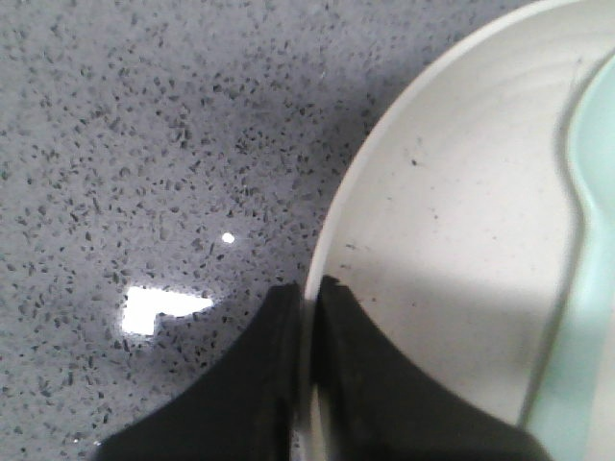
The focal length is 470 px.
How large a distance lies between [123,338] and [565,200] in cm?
15.1

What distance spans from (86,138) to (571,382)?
0.18 m

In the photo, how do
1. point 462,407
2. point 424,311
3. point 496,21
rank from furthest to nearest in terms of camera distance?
1. point 424,311
2. point 496,21
3. point 462,407

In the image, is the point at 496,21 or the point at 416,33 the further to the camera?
the point at 416,33

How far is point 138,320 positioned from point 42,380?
0.04 metres

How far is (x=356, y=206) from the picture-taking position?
141mm

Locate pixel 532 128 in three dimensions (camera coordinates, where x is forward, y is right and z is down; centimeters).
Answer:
(14.9, 7.0, -2.5)

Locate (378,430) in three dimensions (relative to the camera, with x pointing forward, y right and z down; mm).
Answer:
(62, 9, 29)

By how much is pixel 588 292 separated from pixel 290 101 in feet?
0.38

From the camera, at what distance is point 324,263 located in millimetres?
134

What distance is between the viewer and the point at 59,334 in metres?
0.15

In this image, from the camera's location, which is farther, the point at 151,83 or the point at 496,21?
the point at 151,83

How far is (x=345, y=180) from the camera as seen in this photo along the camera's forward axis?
141 millimetres

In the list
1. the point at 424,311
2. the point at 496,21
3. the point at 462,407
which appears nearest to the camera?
the point at 462,407

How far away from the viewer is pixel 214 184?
158 millimetres

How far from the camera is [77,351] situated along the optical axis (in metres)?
0.15

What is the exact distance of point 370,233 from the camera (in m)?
0.14

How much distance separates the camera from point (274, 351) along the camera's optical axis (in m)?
0.09

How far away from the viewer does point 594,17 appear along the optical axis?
0.430ft

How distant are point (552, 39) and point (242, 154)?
99 millimetres

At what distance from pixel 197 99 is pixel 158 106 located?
0.01m

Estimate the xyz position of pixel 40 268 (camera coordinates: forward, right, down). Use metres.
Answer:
(0.156, -0.088, 0.019)
